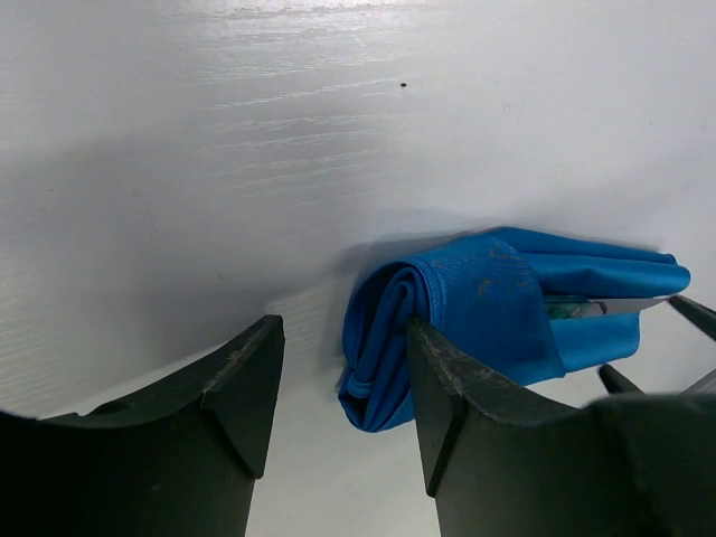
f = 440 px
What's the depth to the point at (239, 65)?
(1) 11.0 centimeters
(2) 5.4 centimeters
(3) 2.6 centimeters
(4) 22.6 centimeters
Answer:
1
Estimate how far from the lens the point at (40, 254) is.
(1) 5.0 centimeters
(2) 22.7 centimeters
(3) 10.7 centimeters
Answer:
3
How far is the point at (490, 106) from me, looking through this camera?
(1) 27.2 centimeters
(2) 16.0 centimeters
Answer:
2
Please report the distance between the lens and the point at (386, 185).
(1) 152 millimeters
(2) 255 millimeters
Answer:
1
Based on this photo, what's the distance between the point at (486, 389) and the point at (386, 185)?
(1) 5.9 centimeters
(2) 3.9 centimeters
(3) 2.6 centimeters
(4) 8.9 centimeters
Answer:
4
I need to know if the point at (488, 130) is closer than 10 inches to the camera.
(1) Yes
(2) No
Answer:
1
